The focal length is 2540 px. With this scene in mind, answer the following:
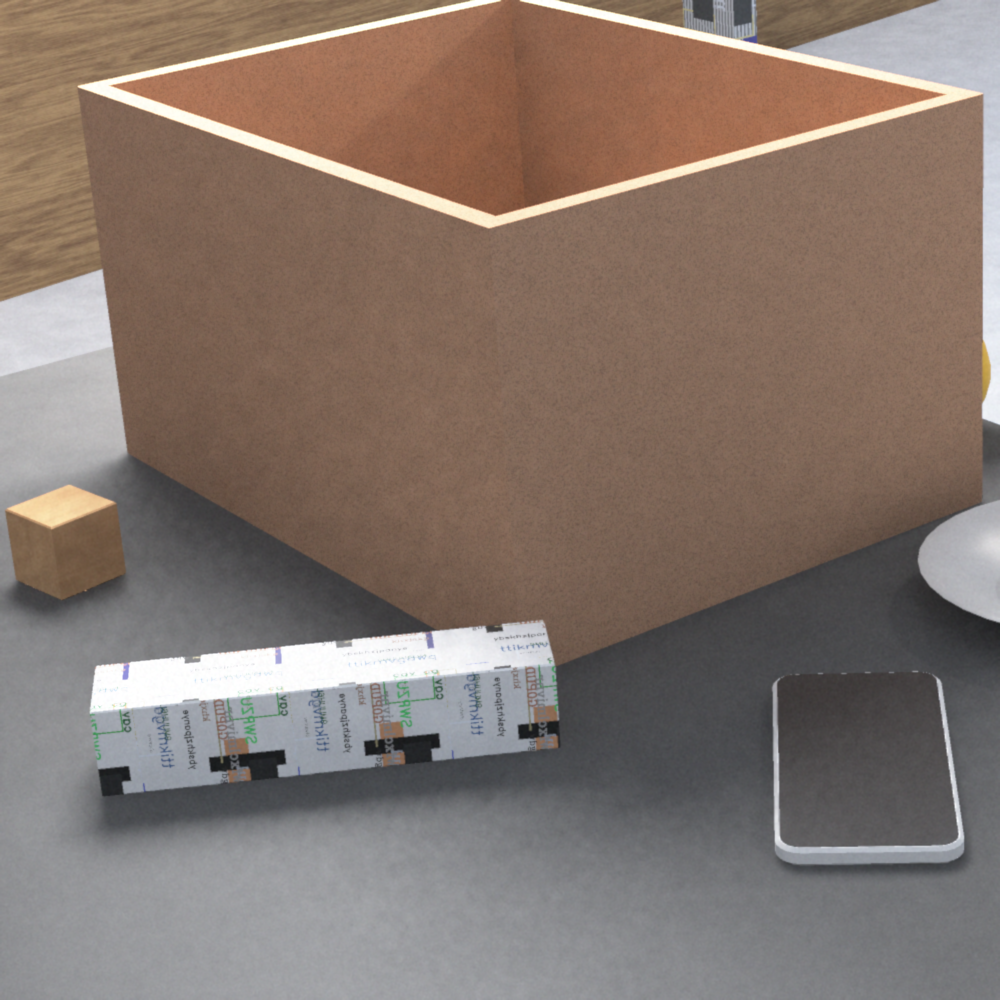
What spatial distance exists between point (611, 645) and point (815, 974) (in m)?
0.296

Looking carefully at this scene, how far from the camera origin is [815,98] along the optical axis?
134.6 centimetres

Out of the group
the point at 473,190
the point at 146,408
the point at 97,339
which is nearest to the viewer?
the point at 146,408

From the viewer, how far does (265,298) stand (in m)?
1.299

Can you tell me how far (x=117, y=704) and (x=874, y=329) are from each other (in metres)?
0.423

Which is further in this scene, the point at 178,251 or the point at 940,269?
the point at 178,251

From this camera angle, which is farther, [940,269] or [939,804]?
[940,269]

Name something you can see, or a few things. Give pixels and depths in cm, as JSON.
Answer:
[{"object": "box", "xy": [324, 707], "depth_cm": 110.8}, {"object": "phone", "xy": [863, 770], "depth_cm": 107.3}]

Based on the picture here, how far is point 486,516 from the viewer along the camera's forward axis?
117.8 cm

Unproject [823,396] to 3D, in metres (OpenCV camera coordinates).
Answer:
(0.160, -0.051, 1.255)

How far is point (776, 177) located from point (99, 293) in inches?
116.99

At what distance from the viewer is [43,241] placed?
4088mm

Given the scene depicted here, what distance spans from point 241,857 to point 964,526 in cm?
42.5

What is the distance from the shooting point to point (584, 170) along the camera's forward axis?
153.8 centimetres

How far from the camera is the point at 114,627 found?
4.189ft

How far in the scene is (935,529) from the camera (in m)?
1.267

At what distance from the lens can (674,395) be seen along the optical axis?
3.928ft

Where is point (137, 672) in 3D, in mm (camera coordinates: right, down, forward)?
(-161, 77, 1132)
